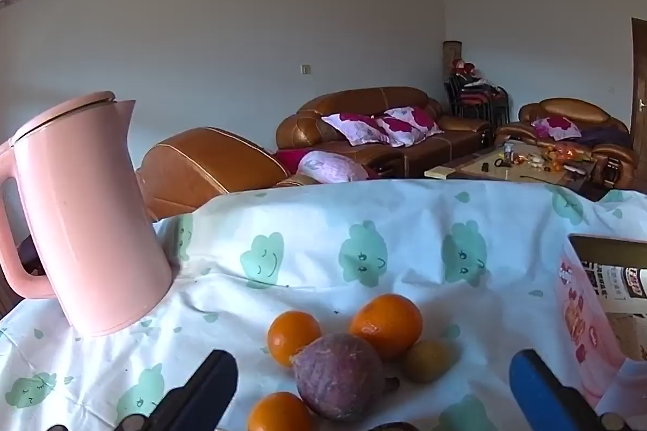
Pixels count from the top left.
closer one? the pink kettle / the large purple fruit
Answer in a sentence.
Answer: Checking the pink kettle against the large purple fruit, the one with less depth is the large purple fruit.
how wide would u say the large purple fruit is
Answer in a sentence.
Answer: The span of the large purple fruit from edge to edge is 44 millimetres.
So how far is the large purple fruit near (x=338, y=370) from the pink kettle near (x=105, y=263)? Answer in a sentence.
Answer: Measured point to point, the large purple fruit near (x=338, y=370) and the pink kettle near (x=105, y=263) are 243 millimetres apart.
